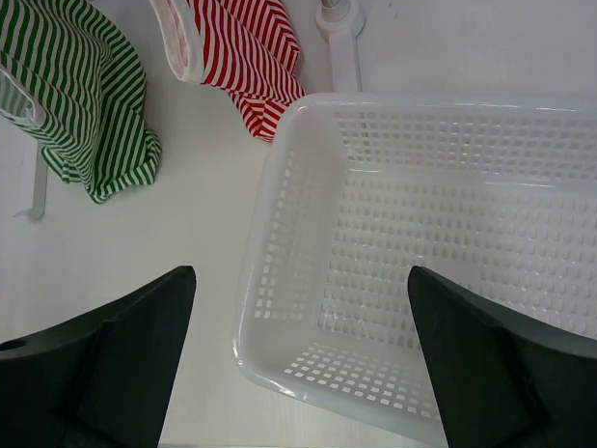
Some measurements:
Prompt: Give me the range from the camera to the point at <1, 133>. In centimeters, please. Answer in a sentence.
Response: Its depth is about 67.3 cm.

Prompt: Could you work out the distance between the point at <321, 39> and the point at <36, 117>, in centimeters? Answer in a sentence.
Response: The distance is about 33.6 cm.

Prompt: How long would a straight line from the point at <368, 342> to the point at <292, 41> be, in centimeters? Answer in a sentence.
Response: That's roughly 35.5 cm.

